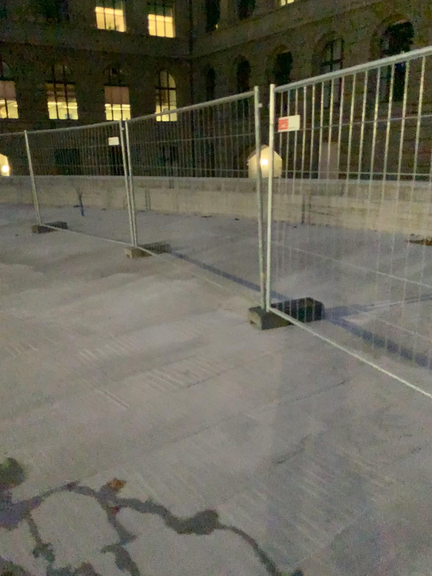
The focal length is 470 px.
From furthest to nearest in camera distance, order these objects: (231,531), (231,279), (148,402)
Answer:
(231,279), (148,402), (231,531)

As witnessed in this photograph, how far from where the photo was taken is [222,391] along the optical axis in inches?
122

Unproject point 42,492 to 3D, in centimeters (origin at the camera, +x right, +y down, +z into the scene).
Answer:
(-79, 97, 218)

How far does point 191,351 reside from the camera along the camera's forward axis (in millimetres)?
3725

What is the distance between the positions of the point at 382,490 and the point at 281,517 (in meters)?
0.49

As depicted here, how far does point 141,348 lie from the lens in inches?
149

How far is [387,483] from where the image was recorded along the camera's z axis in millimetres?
2160

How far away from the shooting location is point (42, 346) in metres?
3.87

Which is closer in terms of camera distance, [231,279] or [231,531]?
[231,531]

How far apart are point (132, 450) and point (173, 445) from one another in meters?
0.21

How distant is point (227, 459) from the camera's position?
2.39 m

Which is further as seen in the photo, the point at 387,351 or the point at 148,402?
the point at 387,351

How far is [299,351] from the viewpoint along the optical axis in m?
3.66

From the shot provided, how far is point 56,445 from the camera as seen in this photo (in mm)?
2531

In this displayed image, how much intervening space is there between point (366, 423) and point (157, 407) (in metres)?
1.23

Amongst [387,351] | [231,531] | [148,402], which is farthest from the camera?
[387,351]

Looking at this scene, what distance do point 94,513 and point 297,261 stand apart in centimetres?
232

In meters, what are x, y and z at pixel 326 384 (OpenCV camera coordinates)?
(0.73, 0.68, 3.11)

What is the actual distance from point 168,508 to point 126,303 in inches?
116

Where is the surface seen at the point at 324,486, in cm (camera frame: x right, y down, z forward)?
(50, 93, 216)

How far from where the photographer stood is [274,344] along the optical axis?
12.5 feet

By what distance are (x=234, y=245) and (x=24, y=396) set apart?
235 centimetres

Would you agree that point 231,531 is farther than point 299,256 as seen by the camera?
No
